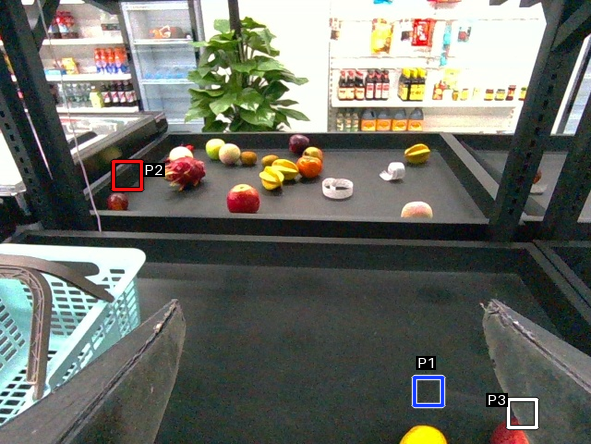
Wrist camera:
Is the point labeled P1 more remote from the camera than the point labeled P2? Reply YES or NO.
NO.

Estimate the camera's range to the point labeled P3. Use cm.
8.4 cm.

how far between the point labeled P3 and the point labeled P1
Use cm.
55.5 cm.

